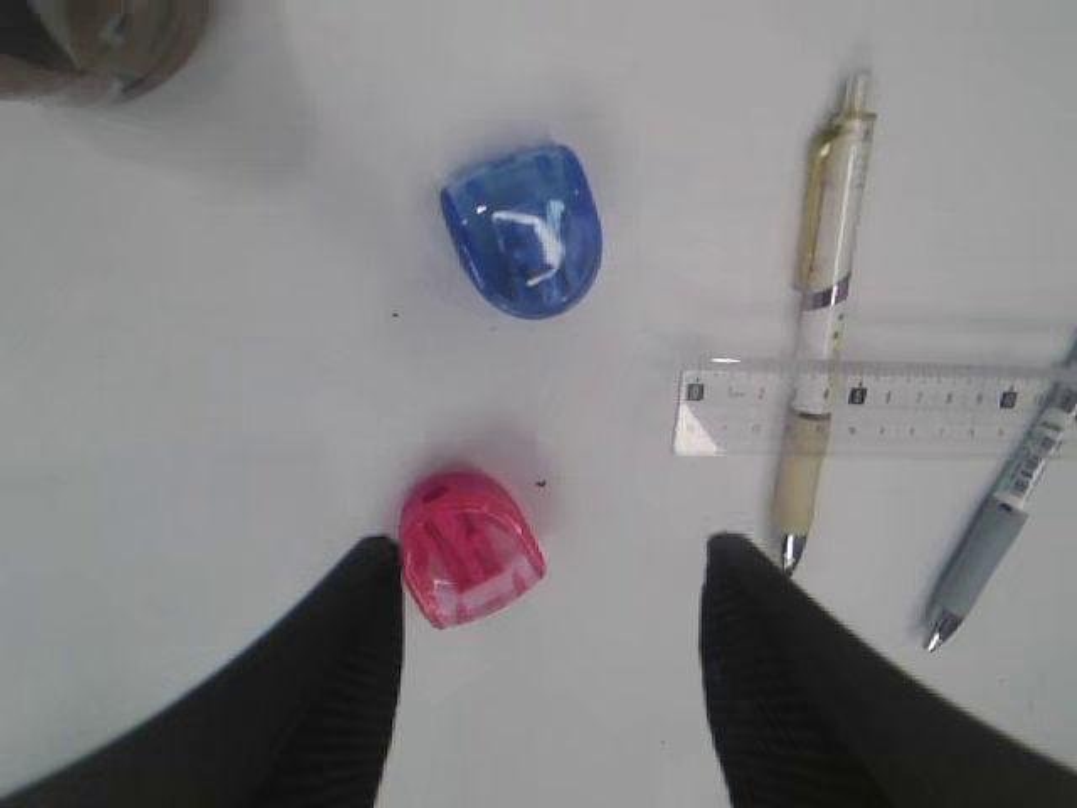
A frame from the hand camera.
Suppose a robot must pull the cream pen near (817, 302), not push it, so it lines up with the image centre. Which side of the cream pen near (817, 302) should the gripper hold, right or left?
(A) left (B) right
A
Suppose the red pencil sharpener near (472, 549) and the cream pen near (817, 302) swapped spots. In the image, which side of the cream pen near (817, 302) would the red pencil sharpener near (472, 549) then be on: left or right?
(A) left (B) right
B
